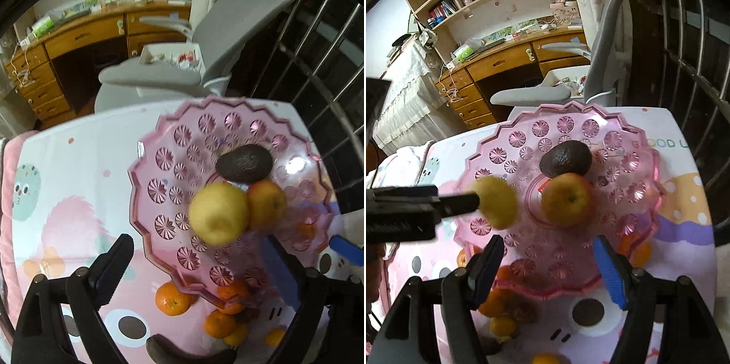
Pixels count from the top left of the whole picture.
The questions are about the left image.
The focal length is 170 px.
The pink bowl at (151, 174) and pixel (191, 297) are 155 millimetres apart.
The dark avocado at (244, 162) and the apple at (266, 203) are 60 millimetres apart.
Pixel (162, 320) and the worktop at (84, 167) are 259 millimetres apart.
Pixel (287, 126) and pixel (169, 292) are 287 millimetres apart.
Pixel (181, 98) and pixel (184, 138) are 407 millimetres apart.
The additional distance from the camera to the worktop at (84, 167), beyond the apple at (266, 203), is 69 millimetres.
